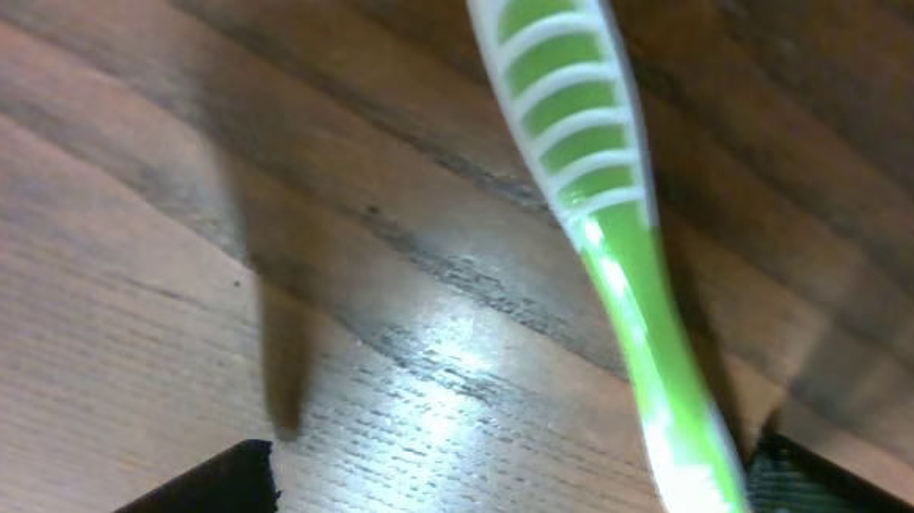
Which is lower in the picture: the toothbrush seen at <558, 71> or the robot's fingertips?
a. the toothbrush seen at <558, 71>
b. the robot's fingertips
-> b
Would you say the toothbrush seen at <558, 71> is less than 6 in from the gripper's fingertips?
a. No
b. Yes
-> b
